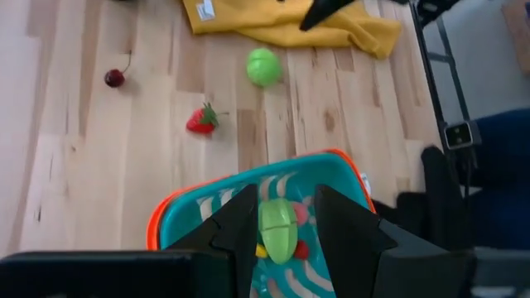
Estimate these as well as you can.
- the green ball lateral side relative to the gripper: left
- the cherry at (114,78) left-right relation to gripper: left
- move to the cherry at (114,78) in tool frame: left by 191 mm, up by 29 mm, forward by 229 mm
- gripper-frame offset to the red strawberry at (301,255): right by 33 mm, down by 184 mm, forward by 178 mm
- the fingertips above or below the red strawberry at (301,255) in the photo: above
